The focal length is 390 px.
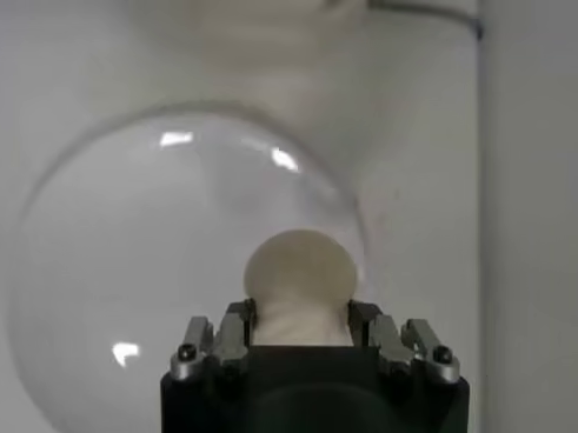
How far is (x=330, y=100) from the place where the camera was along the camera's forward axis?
37.2 cm

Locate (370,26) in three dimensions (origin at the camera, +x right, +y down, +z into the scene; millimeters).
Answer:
(81, -191, 387)

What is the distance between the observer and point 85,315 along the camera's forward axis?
1.021 feet

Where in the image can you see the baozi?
[299,282]

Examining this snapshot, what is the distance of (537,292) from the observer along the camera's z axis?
39.8 centimetres

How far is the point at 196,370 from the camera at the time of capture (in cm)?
14.0

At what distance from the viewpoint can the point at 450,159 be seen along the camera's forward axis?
1.300 feet

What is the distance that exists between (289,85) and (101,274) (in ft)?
0.78

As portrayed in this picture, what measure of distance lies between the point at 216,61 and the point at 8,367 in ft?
1.01

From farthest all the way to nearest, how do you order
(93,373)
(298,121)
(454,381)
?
(298,121), (93,373), (454,381)

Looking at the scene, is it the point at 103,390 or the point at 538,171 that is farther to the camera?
the point at 538,171

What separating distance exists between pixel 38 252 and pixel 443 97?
1.319ft

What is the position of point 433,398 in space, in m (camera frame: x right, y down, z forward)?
(0.052, 0.065, 0.137)

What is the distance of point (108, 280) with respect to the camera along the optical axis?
0.32 m

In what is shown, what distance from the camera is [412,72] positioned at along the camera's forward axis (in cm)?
39.4

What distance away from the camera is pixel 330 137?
0.37m

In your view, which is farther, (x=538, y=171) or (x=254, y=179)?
(x=538, y=171)

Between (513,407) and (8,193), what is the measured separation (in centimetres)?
51.9

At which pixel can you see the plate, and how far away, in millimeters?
(104, 294), 315 millimeters
